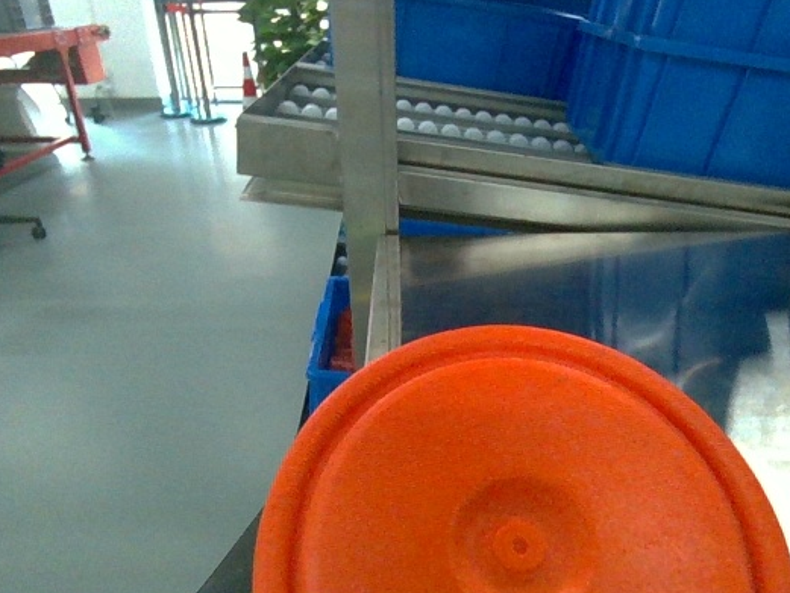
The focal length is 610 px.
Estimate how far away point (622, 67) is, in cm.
78.6
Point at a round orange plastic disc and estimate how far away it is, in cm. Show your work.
Location: (505, 507)
Opposite edges: (267, 504), (768, 504)
Size in pixels = 768 - 267 = 501 px
Actual size ≈ 5.4 cm
Depth = focal length × actual size / size in pixels = 610 × 5.4 / 501 = 6.6 cm
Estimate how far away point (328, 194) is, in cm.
75.6
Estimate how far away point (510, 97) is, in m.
1.15
